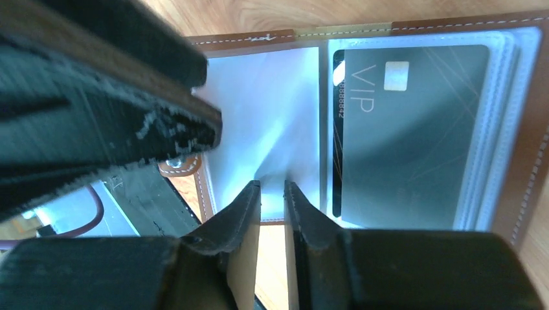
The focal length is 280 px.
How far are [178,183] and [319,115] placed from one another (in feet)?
0.540

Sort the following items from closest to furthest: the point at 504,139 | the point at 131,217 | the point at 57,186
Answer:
the point at 57,186, the point at 504,139, the point at 131,217

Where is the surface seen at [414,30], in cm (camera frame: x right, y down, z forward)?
(5.6, -4.9, 10.9)

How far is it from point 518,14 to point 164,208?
283 mm

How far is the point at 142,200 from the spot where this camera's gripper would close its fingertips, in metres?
0.198

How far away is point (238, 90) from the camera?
0.452ft

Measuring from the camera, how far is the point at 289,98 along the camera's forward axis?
135mm

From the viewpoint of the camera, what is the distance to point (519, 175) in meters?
0.104

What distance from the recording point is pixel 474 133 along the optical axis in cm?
10.0

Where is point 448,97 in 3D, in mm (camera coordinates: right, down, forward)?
(64, -20, 99)

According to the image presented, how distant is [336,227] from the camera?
0.273 ft

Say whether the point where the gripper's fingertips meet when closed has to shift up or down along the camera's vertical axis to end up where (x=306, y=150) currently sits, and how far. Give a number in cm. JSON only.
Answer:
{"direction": "up", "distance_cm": 2.0}

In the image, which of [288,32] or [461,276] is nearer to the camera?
[461,276]

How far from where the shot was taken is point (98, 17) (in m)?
0.061

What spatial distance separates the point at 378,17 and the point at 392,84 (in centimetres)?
3.0

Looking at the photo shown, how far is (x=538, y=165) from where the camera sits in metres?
0.101

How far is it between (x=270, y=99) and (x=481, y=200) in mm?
99

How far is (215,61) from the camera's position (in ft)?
0.444

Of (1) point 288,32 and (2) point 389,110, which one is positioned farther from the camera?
(1) point 288,32

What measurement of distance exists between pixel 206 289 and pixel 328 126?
3.94 inches

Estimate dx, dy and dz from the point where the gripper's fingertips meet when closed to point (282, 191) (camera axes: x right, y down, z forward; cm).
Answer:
(1.2, 0.3, 0.7)

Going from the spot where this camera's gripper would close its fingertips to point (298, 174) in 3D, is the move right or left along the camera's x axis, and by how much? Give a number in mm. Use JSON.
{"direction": "right", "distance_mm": 20}

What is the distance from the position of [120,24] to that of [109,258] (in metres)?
0.055

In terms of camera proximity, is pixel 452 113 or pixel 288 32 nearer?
pixel 452 113

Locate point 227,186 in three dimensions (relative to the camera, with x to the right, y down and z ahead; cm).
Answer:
(-2.6, 2.0, 16.4)

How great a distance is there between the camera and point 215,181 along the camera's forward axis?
0.539ft

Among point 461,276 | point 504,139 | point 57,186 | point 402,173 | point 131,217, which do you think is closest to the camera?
point 461,276
